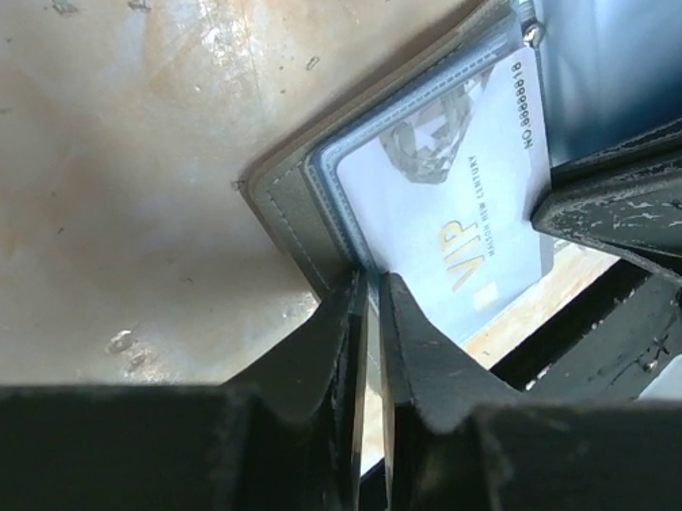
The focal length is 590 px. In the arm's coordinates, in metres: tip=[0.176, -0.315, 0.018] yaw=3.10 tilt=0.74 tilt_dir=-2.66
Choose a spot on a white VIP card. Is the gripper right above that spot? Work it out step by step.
White VIP card: pixel (445, 178)
Spot straight below the gripper: (352, 275)
Offset right in the picture ≈ 0.018 m
Offset up in the picture ≈ 0.028 m
Picture right, in the arm's axes = (cos(yaw), sin(yaw)) = (cos(3.10), sin(3.10)) = (-0.999, 0.042)
Picture up, in the arm's axes = (-sin(yaw), cos(yaw)) = (-0.042, -0.999)
Move = offset right × picture right + offset up × picture up = 0.018 × (-0.999, 0.042) + 0.028 × (-0.042, -0.999) = (-0.019, -0.027) m
Target = tip + move = (0.176, -0.315) + (-0.019, -0.027) = (0.157, -0.342) m
Distance to move = √((-0.019)² + (-0.027)²) = 0.033 m
Lined up (within 0.02 m)? 0.033 ≥ 0.02, so no
